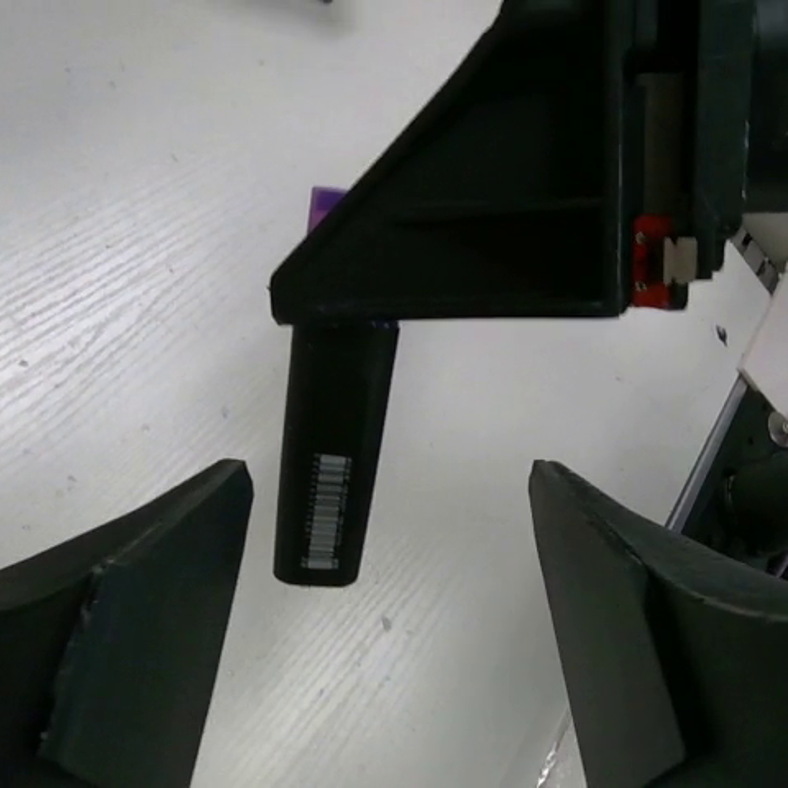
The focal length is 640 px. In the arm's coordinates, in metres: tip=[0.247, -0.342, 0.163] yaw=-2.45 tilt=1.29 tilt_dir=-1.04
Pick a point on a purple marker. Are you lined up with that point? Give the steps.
Purple marker: pixel (335, 478)
Spot straight below the gripper: (358, 487)
Gap right in the image ≈ -0.005 m
Gap up in the image ≈ 0.002 m
Image right, in the arm's axes = (cos(yaw), sin(yaw)) = (cos(-2.45), sin(-2.45)) = (-0.770, -0.638)
Image up, in the arm's axes = (-sin(yaw), cos(yaw)) = (0.638, -0.770)
Move = gap right · image right + gap up · image up = -0.005 · (-0.770, -0.638) + 0.002 · (0.638, -0.770) = (0.005, 0.002) m
New position = tip + move = (0.247, -0.342) + (0.005, 0.002) = (0.252, -0.340) m
Length of the move = √(0.005² + 0.002²) = 0.005 m
Lined up (within 0.02 m)? 0.005 < 0.02, so yes
